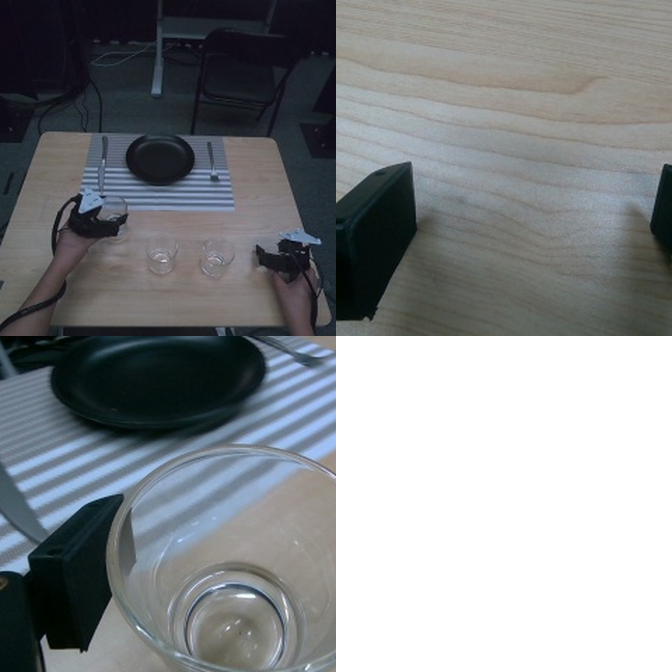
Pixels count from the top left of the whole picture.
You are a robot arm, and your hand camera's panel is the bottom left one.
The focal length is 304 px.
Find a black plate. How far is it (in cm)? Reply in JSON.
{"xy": [160, 374], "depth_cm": 32.7}
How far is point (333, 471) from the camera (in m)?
0.242
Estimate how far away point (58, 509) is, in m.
0.216
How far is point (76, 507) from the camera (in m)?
0.217
